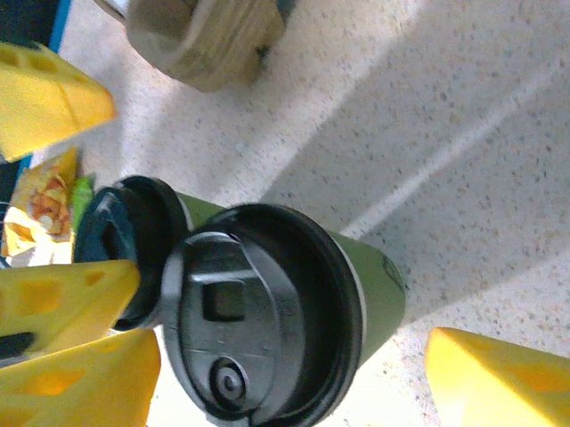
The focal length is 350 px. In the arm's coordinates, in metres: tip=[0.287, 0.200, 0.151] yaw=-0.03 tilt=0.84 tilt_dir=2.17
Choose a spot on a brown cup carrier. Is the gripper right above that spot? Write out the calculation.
Brown cup carrier: at (205, 44)
Going straight down, the gripper lands at: (326, 336)
Error right in the picture ≈ -0.104 m
Error up in the picture ≈ 0.174 m
Picture right, in the arm's axes = (cos(yaw), sin(yaw)) = (cos(-0.03), sin(-0.03)) = (1.000, -0.030)
Picture up, in the arm's axes = (-sin(yaw), cos(yaw)) = (0.030, 1.000)
Move = error right × picture right + error up × picture up = -0.104 × (1.000, -0.030) + 0.174 × (0.030, 1.000) = (-0.099, 0.177) m
Goal = tip + move = (0.287, 0.200) + (-0.099, 0.177) = (0.188, 0.377) m
Distance to move = √((-0.099)² + 0.177²) = 0.203 m
Lined up (within 0.02 m)? 0.203 ≥ 0.02, so no
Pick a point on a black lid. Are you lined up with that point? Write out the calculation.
Black lid: at (134, 220)
Going straight down, the gripper lands at: (326, 336)
Error right in the picture ≈ -0.100 m
Error up in the picture ≈ 0.048 m
Picture right, in the arm's axes = (cos(yaw), sin(yaw)) = (cos(-0.03), sin(-0.03)) = (1.000, -0.030)
Picture up, in the arm's axes = (-sin(yaw), cos(yaw)) = (0.030, 1.000)
Move = error right × picture right + error up × picture up = -0.100 × (1.000, -0.030) + 0.048 × (0.030, 1.000) = (-0.099, 0.051) m
Goal = tip + move = (0.287, 0.200) + (-0.099, 0.051) = (0.188, 0.251) m
Distance to move = √((-0.099)² + 0.051²) = 0.111 m
Lined up (within 0.02 m)? 0.111 ≥ 0.02, so no
